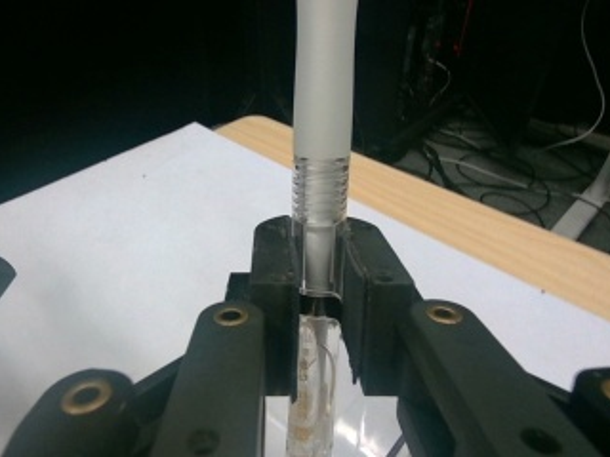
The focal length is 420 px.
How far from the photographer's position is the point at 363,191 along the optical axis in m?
0.42

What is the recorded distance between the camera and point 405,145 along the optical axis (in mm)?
1687

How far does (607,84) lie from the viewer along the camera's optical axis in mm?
1567

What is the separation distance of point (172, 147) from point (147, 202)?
10.6 cm

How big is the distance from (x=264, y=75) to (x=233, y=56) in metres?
0.12

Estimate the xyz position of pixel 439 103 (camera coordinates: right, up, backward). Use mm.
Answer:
(574, 537, -1815)

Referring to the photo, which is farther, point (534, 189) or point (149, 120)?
point (534, 189)

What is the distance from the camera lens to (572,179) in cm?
153.4

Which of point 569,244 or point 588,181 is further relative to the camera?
point 588,181

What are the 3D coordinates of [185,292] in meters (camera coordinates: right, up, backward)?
(-0.085, -0.046, -0.291)

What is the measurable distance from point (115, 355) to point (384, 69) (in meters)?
1.40

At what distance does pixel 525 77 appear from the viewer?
4.839ft

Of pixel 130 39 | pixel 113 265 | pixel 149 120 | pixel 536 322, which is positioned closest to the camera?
pixel 536 322

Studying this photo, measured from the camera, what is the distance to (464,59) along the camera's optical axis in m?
1.83

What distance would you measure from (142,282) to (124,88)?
97.2 centimetres

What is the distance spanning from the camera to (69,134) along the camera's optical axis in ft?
3.28

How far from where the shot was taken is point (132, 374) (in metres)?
0.24
